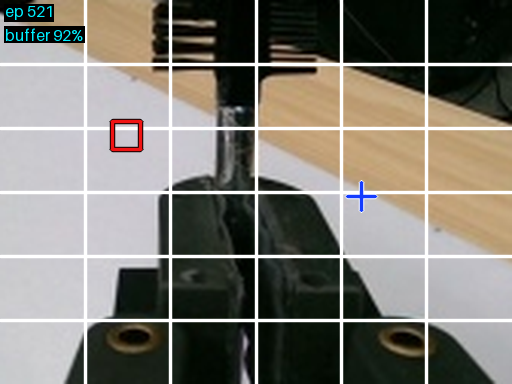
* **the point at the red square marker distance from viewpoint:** 34.5 cm
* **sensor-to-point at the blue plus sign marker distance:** 29.9 cm
